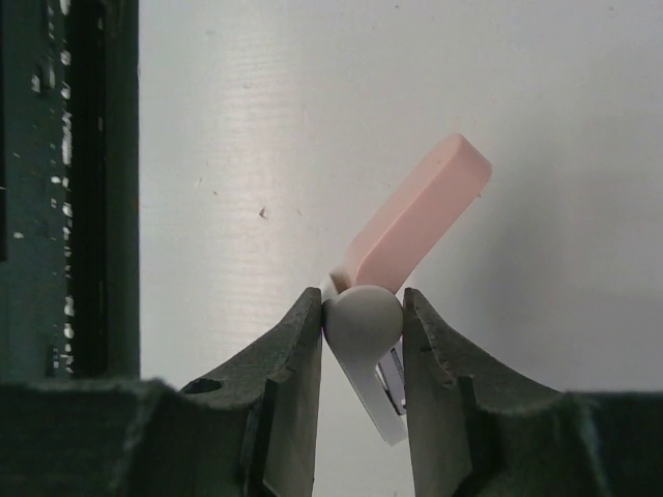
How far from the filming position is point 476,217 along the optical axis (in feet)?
0.66

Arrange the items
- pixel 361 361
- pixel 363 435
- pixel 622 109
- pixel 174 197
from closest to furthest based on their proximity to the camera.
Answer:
pixel 361 361 < pixel 622 109 < pixel 363 435 < pixel 174 197

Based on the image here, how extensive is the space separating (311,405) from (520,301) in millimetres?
140

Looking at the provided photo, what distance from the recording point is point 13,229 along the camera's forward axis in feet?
0.85

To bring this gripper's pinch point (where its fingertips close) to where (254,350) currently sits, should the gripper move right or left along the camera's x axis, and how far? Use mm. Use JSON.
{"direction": "left", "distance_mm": 27}

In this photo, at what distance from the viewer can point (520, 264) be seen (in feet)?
0.65

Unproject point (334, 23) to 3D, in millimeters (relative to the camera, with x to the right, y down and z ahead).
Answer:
(2, -109, 215)

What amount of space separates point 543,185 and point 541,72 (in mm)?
51

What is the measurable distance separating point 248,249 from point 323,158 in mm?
59

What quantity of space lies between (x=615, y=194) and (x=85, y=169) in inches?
10.52

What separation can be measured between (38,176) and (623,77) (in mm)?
298

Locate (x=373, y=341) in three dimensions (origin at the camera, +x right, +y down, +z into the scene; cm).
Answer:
(1.3, 2.9, 13.8)

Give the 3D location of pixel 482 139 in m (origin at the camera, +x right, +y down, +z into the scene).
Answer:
(0.070, -0.050, 0.200)

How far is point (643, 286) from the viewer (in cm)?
18.5

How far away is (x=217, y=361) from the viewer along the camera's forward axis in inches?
9.31

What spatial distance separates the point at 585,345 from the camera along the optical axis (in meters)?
0.19

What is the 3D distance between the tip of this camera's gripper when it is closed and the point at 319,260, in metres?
0.07

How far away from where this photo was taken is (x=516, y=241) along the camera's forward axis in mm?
198

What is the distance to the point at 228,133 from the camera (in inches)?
9.06

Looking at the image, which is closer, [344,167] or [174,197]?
[344,167]

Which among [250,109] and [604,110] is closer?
[604,110]

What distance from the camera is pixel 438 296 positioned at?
207mm

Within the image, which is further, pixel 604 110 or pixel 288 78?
pixel 288 78

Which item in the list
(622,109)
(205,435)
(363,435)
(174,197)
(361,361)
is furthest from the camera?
(174,197)

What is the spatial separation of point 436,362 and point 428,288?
126 mm

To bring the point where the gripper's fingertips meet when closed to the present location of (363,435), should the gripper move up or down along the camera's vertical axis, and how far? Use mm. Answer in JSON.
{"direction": "down", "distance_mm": 75}

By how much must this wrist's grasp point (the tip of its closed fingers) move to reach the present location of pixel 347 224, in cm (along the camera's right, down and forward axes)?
(-0.3, -2.9, 6.8)
